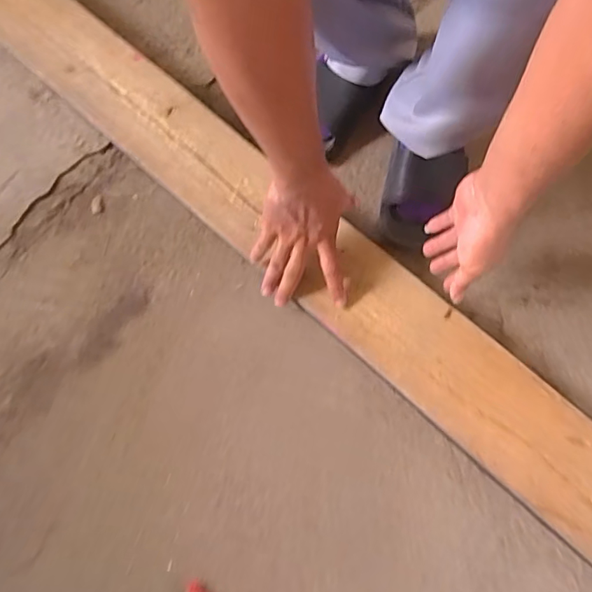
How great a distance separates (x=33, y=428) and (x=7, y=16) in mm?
601

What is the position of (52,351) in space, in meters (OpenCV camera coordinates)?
(-0.291, 0.066, 0.662)

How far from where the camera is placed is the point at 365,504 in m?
0.587

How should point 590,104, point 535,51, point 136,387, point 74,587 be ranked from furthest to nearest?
point 136,387 > point 74,587 > point 535,51 > point 590,104

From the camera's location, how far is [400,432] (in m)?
0.604

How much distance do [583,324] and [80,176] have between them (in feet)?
2.377

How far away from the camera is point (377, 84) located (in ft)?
2.319

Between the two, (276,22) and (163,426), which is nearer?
(276,22)

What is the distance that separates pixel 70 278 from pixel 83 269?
1.9 centimetres

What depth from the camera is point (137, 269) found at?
27.44 inches

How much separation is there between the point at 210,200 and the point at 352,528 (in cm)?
44.5

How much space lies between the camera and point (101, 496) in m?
0.604

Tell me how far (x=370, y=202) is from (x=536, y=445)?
390mm

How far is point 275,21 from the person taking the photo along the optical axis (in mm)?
351

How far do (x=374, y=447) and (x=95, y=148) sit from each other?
57.0 cm

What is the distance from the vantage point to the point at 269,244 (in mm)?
607

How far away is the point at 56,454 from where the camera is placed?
622 millimetres

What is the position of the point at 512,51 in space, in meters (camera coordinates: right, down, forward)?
(0.213, -0.238, 0.448)

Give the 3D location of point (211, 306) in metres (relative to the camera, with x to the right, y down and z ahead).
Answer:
(-0.102, 0.011, 0.670)

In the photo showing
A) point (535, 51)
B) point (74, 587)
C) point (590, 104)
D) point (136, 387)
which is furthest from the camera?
point (136, 387)

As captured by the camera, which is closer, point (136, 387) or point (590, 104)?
point (590, 104)

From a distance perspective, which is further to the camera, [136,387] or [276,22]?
[136,387]

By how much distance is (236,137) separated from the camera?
712 mm
